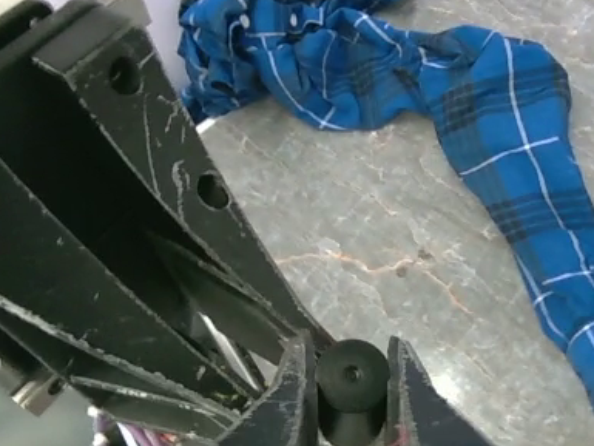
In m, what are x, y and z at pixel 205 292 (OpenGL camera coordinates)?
(-0.025, -0.019, -0.170)

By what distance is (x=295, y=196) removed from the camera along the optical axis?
622 mm

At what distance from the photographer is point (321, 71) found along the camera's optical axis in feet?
2.049

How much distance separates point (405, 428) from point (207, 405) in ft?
0.233

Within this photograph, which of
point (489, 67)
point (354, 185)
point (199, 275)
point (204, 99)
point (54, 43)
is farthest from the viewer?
point (204, 99)

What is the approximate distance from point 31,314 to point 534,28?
2.039 ft

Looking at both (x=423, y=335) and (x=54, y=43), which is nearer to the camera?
(x=54, y=43)

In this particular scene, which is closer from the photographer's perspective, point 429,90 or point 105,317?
point 105,317

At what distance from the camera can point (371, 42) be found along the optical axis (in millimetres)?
625

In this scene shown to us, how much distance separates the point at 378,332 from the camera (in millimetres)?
530

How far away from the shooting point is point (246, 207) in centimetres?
63.5

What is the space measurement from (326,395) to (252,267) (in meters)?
0.057

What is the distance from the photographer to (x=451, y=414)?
92 mm

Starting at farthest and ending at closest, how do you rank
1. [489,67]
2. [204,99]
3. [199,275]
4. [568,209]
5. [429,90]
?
1. [204,99]
2. [429,90]
3. [489,67]
4. [568,209]
5. [199,275]

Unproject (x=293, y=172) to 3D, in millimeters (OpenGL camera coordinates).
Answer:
(-2, 52, -637)

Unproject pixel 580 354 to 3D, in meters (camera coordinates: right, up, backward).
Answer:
(0.213, -0.098, -0.427)

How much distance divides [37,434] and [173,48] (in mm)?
425

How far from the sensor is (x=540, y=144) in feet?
1.634

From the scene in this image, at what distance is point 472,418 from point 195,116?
454mm

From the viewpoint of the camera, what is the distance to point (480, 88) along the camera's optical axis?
531 millimetres

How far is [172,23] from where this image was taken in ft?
2.227

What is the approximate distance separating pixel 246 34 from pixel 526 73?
0.899 ft

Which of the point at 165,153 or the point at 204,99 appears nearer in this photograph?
the point at 165,153
